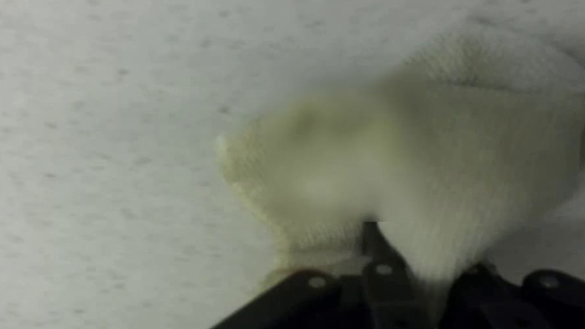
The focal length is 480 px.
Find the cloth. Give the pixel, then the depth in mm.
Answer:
[494,140], 137 mm

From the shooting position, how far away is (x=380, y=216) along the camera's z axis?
14.9 centimetres

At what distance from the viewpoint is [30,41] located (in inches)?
6.19

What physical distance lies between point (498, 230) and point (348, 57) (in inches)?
2.84

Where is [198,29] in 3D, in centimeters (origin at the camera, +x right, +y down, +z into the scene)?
(-3.0, -4.3, 15.7)

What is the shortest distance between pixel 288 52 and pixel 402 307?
0.09 m

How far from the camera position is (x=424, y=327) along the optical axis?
0.311ft

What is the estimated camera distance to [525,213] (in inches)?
5.28

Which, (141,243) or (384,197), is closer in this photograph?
(384,197)

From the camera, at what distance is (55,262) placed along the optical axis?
0.19 m

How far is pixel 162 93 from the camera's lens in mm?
164

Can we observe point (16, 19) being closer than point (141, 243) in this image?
Yes

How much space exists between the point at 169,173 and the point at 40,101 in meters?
0.05

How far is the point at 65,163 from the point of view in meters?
0.17

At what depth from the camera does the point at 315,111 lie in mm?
153

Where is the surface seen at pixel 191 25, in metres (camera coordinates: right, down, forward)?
(-0.032, -0.044, 0.156)

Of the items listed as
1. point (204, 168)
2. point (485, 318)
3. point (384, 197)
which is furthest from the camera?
point (204, 168)

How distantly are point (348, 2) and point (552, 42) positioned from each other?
69mm
